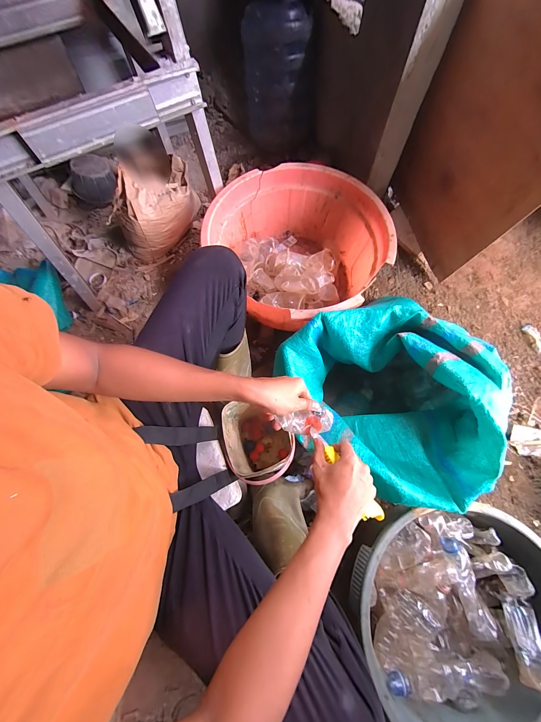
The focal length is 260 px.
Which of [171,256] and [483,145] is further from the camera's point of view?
[171,256]

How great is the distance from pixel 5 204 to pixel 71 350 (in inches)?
24.28

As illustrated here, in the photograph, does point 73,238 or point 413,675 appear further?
point 73,238

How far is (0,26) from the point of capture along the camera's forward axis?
0.82 meters

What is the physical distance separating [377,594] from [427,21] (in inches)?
50.81

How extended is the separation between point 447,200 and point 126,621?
4.022 feet

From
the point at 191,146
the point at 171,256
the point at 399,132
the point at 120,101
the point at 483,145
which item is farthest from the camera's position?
the point at 191,146

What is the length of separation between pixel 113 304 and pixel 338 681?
1.12m

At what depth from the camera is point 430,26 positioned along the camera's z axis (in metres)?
0.60

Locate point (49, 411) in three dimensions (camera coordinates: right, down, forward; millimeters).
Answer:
(-207, 47, 247)

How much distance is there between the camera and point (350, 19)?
33.51 inches

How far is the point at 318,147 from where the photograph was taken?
1.14m

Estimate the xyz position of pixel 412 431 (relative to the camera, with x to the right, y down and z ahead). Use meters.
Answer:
(0.322, 0.160, 0.601)

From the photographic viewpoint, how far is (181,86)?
617mm

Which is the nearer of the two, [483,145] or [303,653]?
[303,653]

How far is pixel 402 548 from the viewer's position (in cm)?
56.9

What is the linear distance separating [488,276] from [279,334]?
2.743 feet

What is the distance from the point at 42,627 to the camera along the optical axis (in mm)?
176

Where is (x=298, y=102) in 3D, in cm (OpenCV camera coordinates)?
(10.8, -101.0, 103.8)

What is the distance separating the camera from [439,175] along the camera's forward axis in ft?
2.87

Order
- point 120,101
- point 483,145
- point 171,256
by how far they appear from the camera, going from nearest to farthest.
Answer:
point 120,101, point 483,145, point 171,256

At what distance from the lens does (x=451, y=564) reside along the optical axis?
53.7 cm

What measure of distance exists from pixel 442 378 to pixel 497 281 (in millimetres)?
761
